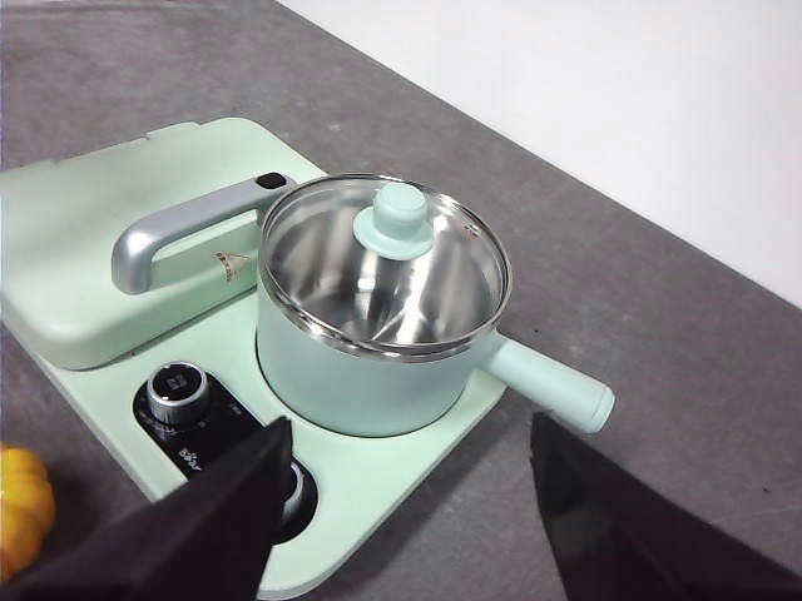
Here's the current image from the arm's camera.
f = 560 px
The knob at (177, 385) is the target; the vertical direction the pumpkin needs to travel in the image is up.
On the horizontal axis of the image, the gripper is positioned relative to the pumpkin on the right.
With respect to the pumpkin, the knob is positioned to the right in the frame.
